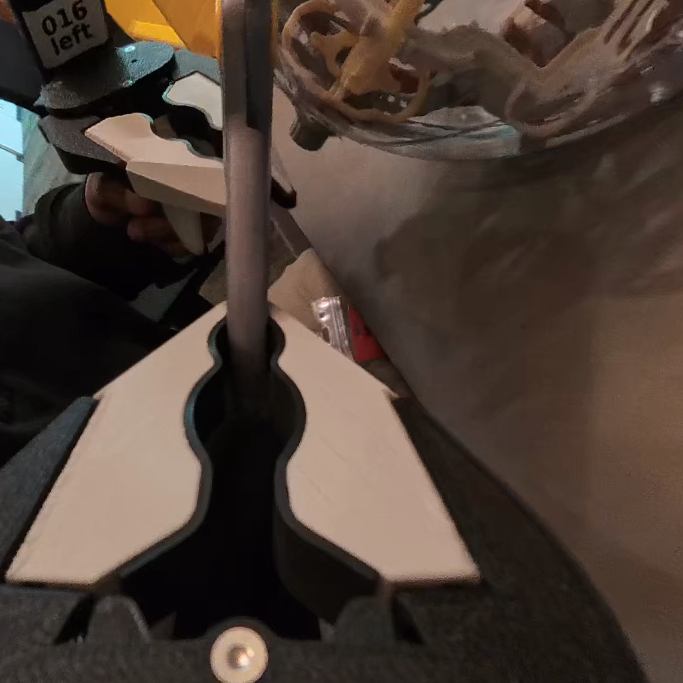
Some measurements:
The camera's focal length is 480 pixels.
1. Which is at a greater distance from the camera, pixel x=33, y=400 or pixel x=137, y=397?
Pixel x=33, y=400, it's more distant.
2. Going by depth from the camera, is pixel x=87, y=352 the nearer one relative to pixel x=245, y=138? Reply YES or NO.
NO
3. What distance is pixel x=111, y=117 from the camera at?
Maybe 21.2 centimetres.
4. Please report the distance between the lens and pixel x=513, y=344.
Around 21.9 centimetres.
5. Give me the direct distance from pixel x=191, y=90 to pixel x=111, y=117.
Roughly 3.9 centimetres in a straight line.
6. What's the distance from my viewpoint to pixel x=191, y=90?
It's roughly 22.0 centimetres from the lens.
7. Determine the distance from pixel x=513, y=344 to pixel x=87, y=352.
Looks like 22.8 centimetres.
